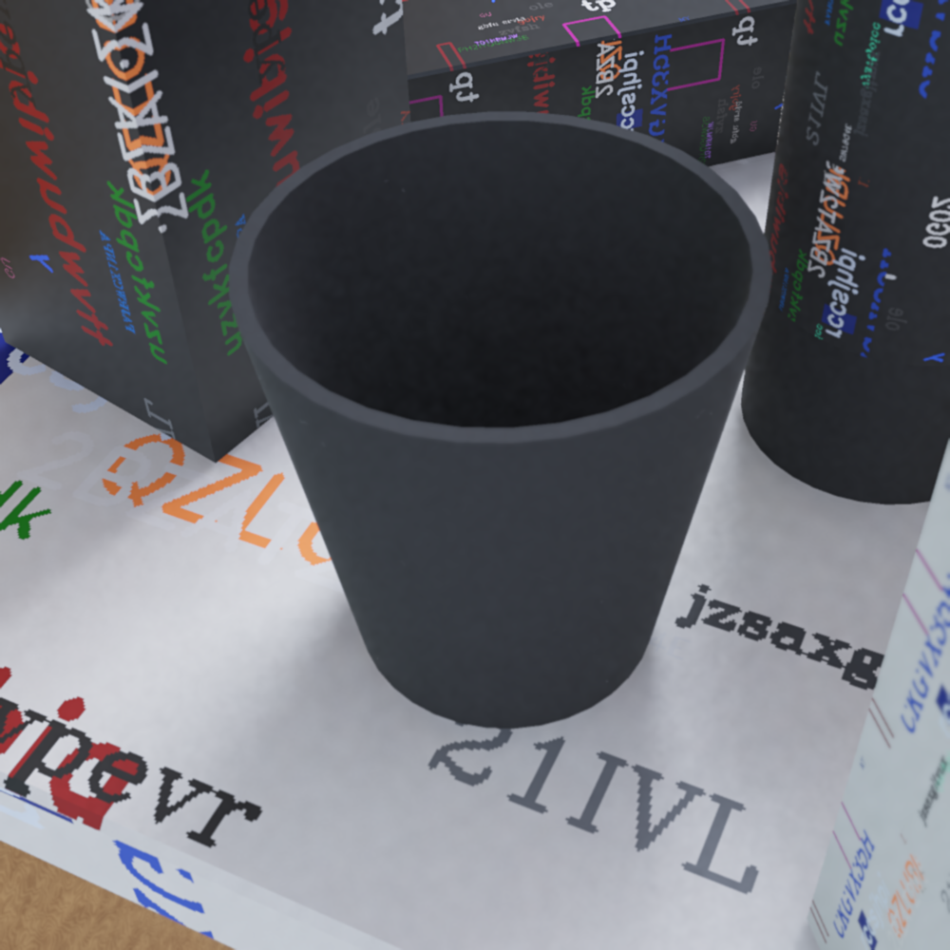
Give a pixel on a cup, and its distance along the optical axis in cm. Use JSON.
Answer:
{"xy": [503, 332], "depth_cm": 27.6}

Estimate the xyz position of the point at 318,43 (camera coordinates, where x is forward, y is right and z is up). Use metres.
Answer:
(0.283, -0.032, 0.088)

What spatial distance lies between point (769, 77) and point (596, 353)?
5.78 inches

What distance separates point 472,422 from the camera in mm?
288

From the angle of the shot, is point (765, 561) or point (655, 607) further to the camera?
point (765, 561)

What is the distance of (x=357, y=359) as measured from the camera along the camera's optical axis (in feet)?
0.866

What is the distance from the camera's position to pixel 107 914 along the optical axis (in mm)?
778

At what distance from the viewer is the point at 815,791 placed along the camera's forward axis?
25.2 centimetres

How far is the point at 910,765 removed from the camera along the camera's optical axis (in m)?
0.181

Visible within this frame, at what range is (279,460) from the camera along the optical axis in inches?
12.45

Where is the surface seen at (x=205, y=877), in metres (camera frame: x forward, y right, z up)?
(0.246, -0.048, -0.071)

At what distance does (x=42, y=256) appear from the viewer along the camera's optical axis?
30.7 centimetres

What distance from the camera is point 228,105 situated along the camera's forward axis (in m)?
0.270

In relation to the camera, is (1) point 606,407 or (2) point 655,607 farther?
(1) point 606,407

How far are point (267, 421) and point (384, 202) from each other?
88 mm

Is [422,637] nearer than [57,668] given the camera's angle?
Yes

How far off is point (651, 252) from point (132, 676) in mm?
130

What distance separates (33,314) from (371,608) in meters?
0.134
